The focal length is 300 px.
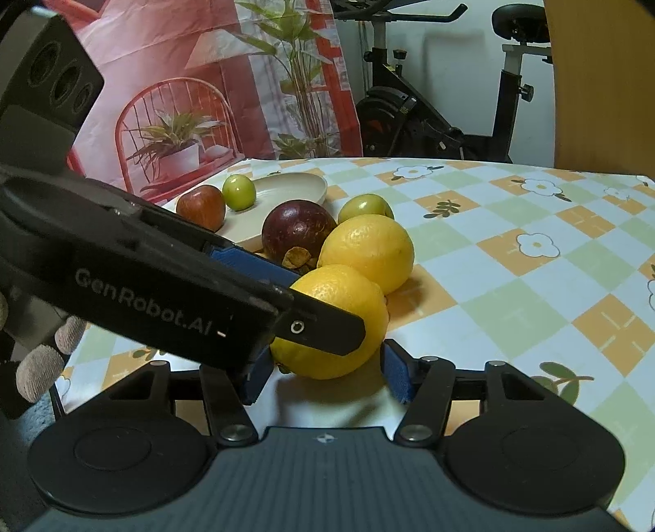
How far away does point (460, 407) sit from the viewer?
0.391ft

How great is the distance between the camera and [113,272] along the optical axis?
0.149 feet

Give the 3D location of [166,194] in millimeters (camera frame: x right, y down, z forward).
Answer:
(-517, -244, 881)

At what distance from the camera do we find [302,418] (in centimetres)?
14.3

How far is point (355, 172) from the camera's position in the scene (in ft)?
1.425

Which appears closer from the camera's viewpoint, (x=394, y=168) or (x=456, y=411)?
(x=456, y=411)

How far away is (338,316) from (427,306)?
0.343ft

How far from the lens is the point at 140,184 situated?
816 mm

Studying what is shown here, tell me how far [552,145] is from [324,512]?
48.87 inches

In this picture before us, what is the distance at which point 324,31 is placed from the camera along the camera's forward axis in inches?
35.33

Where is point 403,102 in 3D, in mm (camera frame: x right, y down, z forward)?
(295, -629, 999)

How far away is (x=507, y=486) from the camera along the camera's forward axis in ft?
0.116

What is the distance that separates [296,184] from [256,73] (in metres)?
0.760

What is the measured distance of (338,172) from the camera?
0.451m

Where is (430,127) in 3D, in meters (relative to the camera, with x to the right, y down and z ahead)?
(0.304, -0.407, 0.775)

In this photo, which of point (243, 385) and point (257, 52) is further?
point (257, 52)

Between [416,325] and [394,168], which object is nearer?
[416,325]

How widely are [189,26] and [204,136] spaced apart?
1.314 ft

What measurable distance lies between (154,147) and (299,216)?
2.788ft

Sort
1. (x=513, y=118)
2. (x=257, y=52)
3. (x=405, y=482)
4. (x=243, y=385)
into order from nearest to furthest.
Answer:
(x=405, y=482), (x=243, y=385), (x=513, y=118), (x=257, y=52)

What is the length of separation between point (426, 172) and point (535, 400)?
1.212ft

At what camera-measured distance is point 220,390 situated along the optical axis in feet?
0.244

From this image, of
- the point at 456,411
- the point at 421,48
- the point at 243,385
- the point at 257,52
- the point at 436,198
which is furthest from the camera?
the point at 421,48
